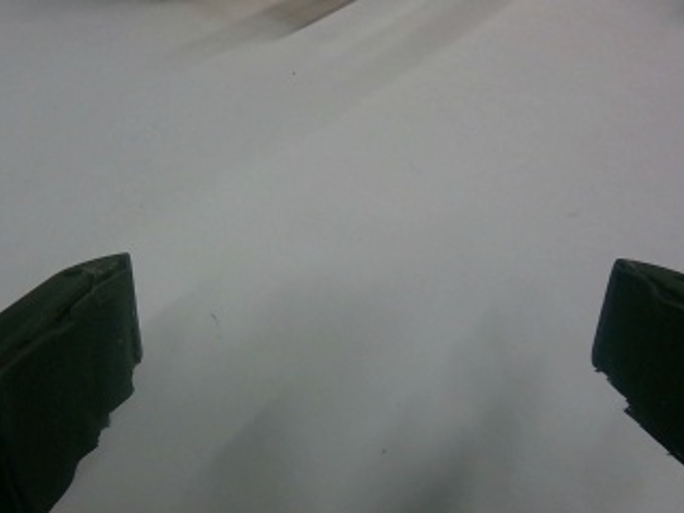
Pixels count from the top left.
please estimate depth for the spot at x=199, y=216
A) 16.7 cm
B) 77.9 cm
C) 36.0 cm
A)
Estimate how far the spot at x=426, y=154 lies from the spot at x=364, y=208 in the physical scene.
A) 4.1 cm
B) 6.4 cm
A)
By how much does the camera's distance to the spot at x=582, y=135 exceed its distance to the spot at x=338, y=319?
A) 6.3 cm
B) 3.9 cm
A)
what is distance of the spot at x=447, y=490 to the camera
A) 29.4 cm
B) 11.8 cm
C) 18.6 cm
D) 7.5 cm
B)
How far away from the viewer does the spot at x=255, y=219 sit?
A) 8.8 cm
B) 4.6 cm
C) 2.4 cm
D) 16.8 cm
D)
